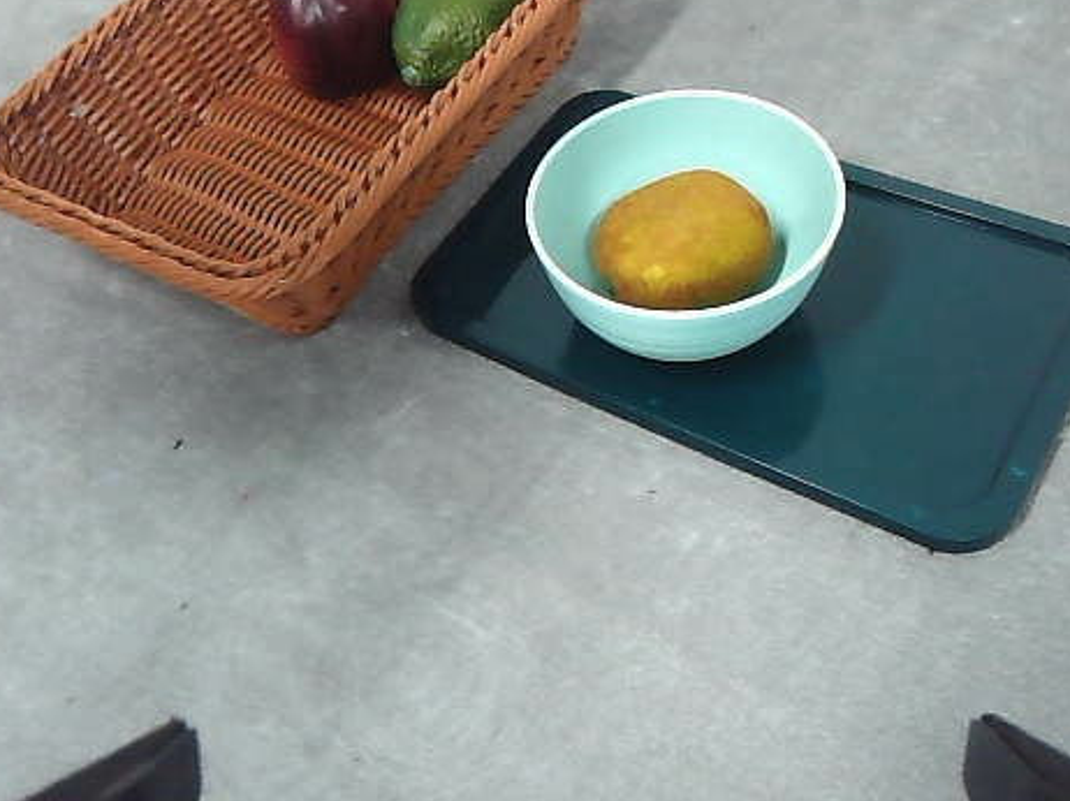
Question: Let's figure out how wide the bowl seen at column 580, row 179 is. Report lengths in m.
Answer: About 0.116 m.

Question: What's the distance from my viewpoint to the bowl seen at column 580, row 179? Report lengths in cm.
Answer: About 43.0 cm.

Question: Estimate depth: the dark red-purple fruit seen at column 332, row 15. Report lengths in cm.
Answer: About 47.6 cm.

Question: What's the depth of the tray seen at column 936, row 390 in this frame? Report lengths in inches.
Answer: About 15.9 in.

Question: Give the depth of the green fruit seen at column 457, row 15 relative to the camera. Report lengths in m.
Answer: About 0.472 m.

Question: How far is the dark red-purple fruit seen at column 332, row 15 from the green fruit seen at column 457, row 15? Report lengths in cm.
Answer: About 5.7 cm.

